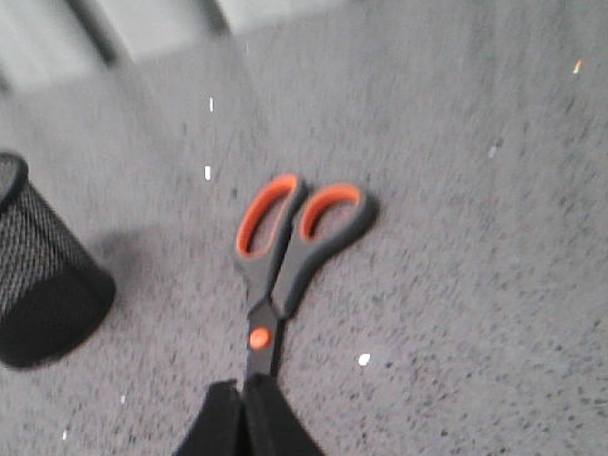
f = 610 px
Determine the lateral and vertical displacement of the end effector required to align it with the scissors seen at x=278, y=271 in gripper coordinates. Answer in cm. It's 2.0 cm right and 4.8 cm down in the gripper's frame.
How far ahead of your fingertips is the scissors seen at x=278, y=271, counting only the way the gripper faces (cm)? Roughly 19.8 cm ahead of the tips.
